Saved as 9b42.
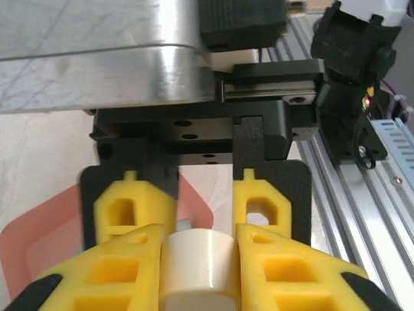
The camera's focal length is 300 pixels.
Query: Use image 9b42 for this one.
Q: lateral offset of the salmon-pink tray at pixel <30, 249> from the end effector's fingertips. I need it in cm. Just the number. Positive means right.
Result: -17.7
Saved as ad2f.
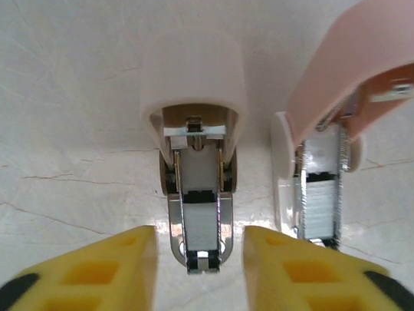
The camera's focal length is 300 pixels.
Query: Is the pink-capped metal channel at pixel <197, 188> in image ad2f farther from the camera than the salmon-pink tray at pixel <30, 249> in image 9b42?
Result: No
